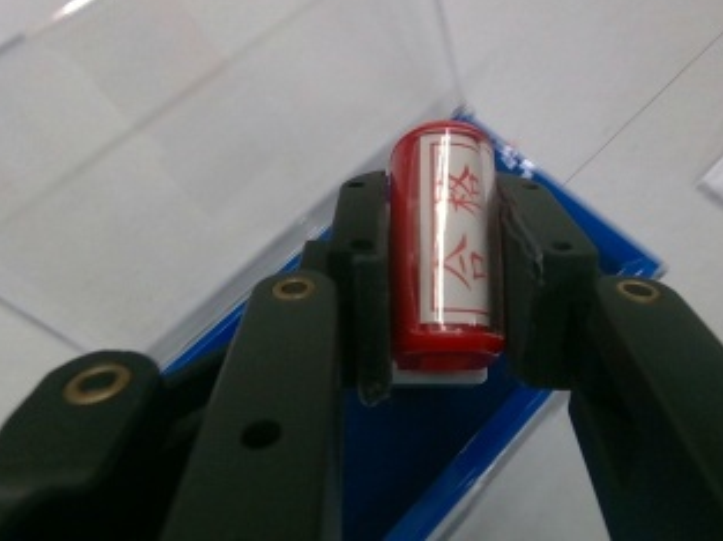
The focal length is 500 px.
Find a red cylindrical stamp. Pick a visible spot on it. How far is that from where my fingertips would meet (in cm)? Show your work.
Where the fingertips would meet: pixel (426, 242), depth: about 10.8 cm
Red cylindrical stamp: pixel (446, 290), depth: about 9.5 cm
Ahead = object depth - fingertip depth = 9.5 - 10.8 = -1.3 cm
Right of the fingertips: about 0.3 cm
Down from the fingertips: about 1.0 cm
Distance = sqrt(ahead^2 + right^2 + down^2) = sqrt((-1.3)^2 + 0.3^2 + 1.0^2) = 1.7 cm
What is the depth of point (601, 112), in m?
0.193
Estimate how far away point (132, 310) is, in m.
0.166
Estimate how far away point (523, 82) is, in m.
0.199
